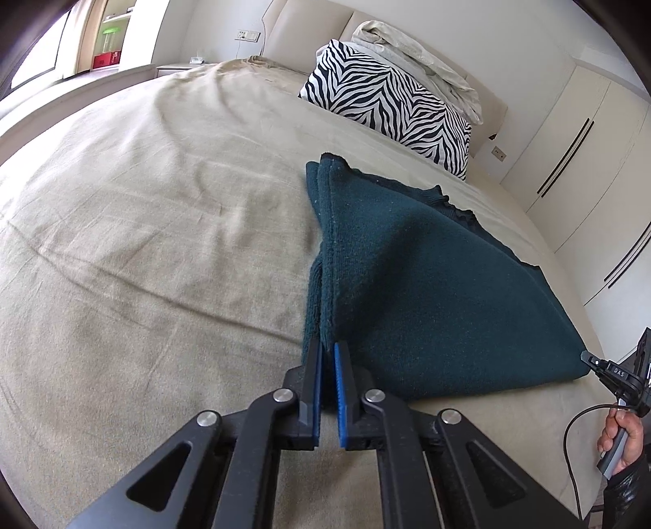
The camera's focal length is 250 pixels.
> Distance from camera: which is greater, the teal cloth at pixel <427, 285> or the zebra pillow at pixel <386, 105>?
the zebra pillow
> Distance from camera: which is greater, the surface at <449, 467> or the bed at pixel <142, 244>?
the bed at pixel <142, 244>
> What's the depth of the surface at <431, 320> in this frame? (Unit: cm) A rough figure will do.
about 17 centimetres
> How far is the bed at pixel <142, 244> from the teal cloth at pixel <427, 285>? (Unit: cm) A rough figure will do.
about 20 centimetres
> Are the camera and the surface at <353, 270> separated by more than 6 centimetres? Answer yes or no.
yes
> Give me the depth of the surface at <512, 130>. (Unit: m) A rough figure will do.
about 1.54 metres
